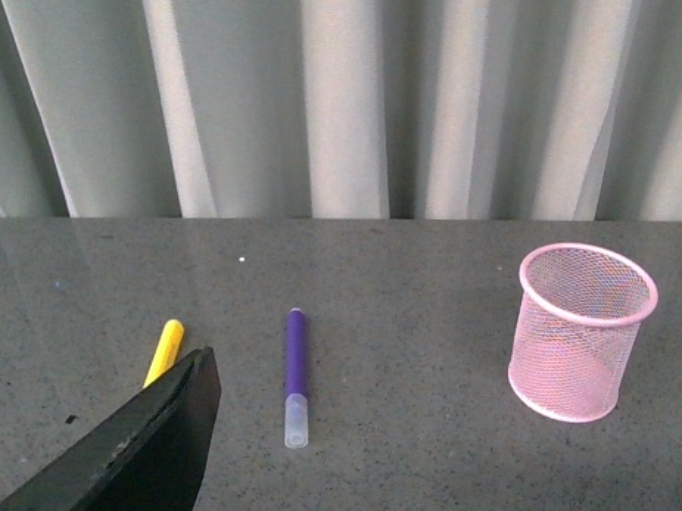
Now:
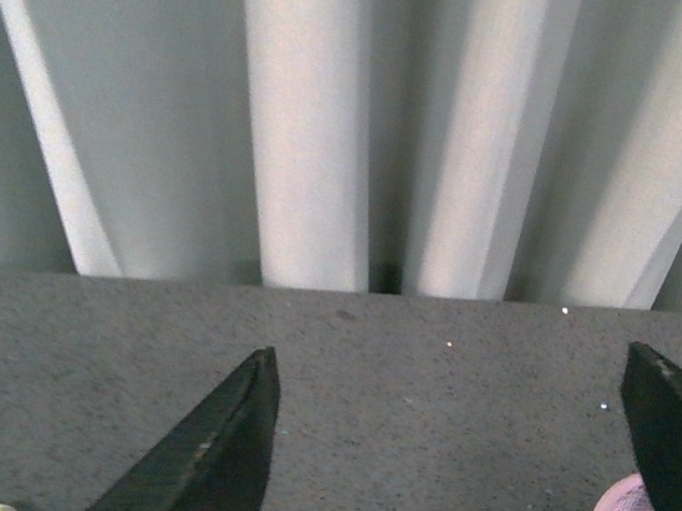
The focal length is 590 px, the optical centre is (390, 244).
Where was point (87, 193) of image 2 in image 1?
[199, 152]
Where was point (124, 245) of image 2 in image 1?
[220, 191]
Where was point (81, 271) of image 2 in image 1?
[186, 215]
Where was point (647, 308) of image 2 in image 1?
[591, 219]
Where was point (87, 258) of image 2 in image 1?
[193, 205]
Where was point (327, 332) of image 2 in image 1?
[363, 240]
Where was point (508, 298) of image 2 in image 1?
[491, 217]
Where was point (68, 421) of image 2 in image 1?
[201, 289]
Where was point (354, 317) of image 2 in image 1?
[381, 231]
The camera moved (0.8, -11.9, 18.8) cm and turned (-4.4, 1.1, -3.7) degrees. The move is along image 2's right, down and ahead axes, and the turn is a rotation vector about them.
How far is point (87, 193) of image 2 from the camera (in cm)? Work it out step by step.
Match in image 1: (199, 152)
Lens distortion: small
Without the rotation = (199, 152) rotated by (4.4, -1.1, 3.7) degrees = (191, 91)
Parallax in x = 191 - 87 = 104 px
Pixels from centre = 191 - 390 = -199 px
Depth = (focal length * move right - pixels from centre * move ahead) / parallax = (590 * 0.8 - (-199) * 18.8) / 104 = (472 - (-3741.2)) / 104 = 4213.2 / 104 = 40.5 cm
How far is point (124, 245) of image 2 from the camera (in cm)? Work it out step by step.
Match in image 1: (220, 191)
Lens distortion: small
Without the rotation = (220, 191) rotated by (4.4, -1.1, 3.7) degrees = (211, 133)
Parallax in y = 133 - 245 = -112 px
Pixels from centre = 133 - 244 = -111 px
Depth = (focal length * move down - pixels from centre * move ahead) / parallax = (590 * (-11.9) - (-111) * 18.8) / (-112) = (-7021 - (-2086.8)) / (-112) = -4934.2 / (-112) = 44.1 cm
